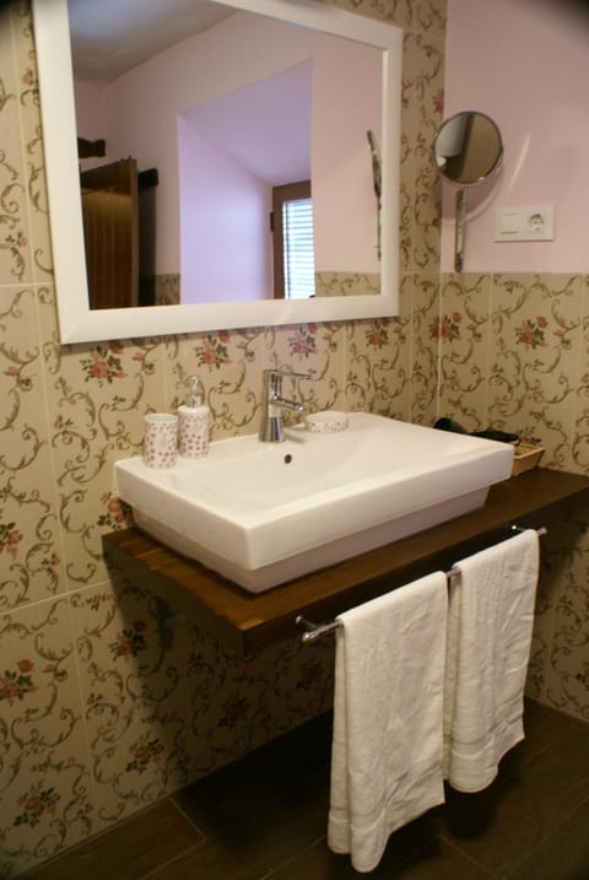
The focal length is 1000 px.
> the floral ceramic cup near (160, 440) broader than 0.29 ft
No
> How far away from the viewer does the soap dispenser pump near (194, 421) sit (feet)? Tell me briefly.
About 6.2 ft from the camera.
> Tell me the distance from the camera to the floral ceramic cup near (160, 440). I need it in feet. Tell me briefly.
It's 6.0 ft away.
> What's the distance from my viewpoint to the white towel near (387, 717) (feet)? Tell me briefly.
Roughly 5.5 ft.
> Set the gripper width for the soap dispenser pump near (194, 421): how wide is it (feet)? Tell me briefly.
My estimate is 0.2 ft.
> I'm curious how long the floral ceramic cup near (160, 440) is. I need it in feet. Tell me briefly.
Somewhere around 0.3 ft.
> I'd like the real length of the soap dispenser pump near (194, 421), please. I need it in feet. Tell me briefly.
It's 0.5 ft long.
